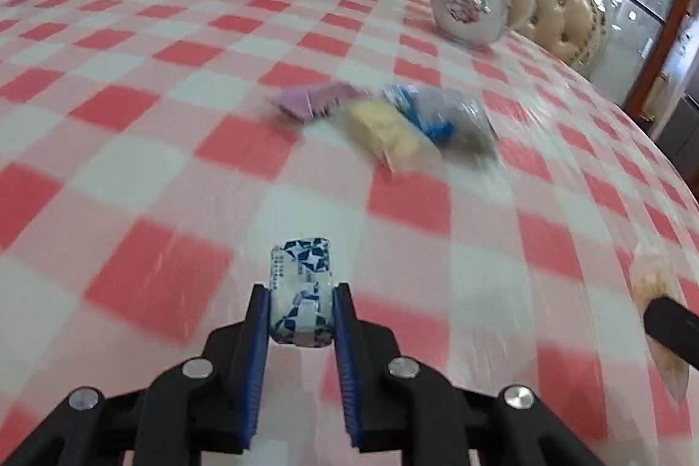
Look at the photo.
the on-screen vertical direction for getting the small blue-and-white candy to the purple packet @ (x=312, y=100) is up
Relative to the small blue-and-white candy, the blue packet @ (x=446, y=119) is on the right in the image.
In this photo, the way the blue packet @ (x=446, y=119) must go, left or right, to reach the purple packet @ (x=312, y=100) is left.
